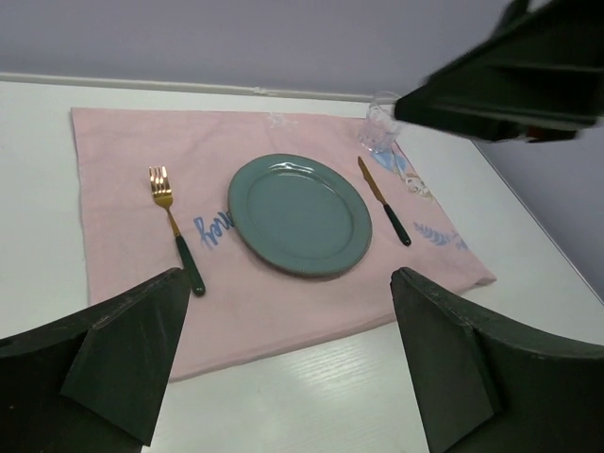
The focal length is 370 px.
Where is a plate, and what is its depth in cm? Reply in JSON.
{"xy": [298, 214], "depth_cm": 54.2}
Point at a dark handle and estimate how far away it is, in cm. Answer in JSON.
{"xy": [198, 288], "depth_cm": 42.3}
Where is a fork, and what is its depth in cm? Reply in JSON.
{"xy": [158, 174], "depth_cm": 50.1}
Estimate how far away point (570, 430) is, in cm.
5.5
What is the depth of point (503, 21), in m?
0.26
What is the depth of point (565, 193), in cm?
76.9
